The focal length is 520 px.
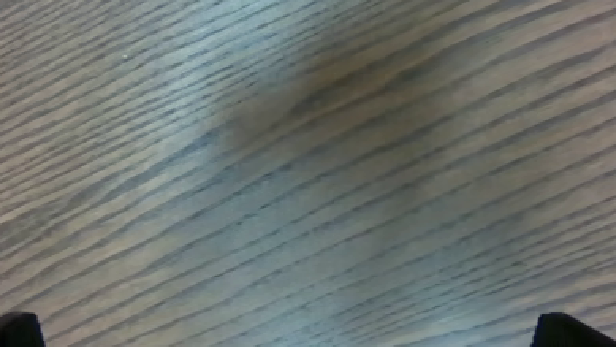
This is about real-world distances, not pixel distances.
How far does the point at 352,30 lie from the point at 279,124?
47 millimetres

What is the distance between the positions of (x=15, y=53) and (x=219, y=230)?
11.3cm

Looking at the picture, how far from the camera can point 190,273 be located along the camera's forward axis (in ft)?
0.754

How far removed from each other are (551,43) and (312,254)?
12.7cm

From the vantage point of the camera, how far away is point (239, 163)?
8.45 inches

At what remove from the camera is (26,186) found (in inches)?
8.65

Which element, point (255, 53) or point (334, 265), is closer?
point (255, 53)

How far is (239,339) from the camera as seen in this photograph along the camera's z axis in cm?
23.9

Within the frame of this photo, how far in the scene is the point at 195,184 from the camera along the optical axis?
218 millimetres

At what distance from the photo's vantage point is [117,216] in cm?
22.3

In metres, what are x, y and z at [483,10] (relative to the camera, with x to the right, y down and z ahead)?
(0.066, -0.062, 0.196)

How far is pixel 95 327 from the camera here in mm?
239

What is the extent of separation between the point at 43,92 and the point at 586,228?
0.233 meters

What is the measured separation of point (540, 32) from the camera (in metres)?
0.198

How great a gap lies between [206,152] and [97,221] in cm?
6.0

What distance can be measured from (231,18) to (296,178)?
0.229ft

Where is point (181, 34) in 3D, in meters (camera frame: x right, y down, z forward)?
(-0.050, -0.055, 0.200)

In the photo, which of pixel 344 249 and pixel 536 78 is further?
pixel 344 249

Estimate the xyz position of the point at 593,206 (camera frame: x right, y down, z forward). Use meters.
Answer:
(0.116, 0.013, 0.217)

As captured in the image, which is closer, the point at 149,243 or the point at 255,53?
the point at 255,53

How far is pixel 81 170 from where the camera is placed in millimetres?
217
